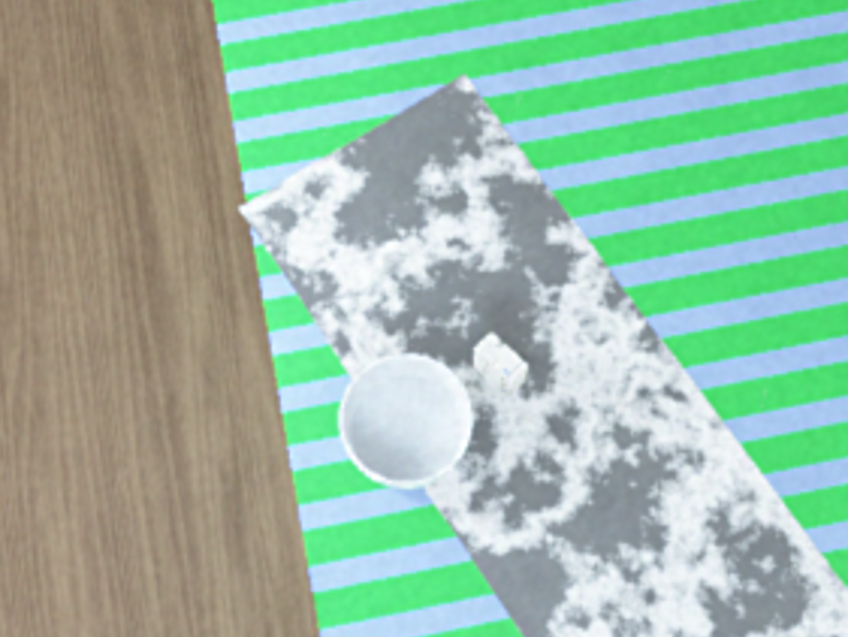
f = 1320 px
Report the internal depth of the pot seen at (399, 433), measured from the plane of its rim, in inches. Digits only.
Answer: 2
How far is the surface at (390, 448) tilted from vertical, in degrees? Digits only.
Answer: 90
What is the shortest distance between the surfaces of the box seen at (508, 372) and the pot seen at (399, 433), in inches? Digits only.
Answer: 1
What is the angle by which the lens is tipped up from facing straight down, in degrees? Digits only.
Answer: 16
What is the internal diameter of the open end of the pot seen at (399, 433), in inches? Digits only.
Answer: 4
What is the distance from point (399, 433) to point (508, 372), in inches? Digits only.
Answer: 5
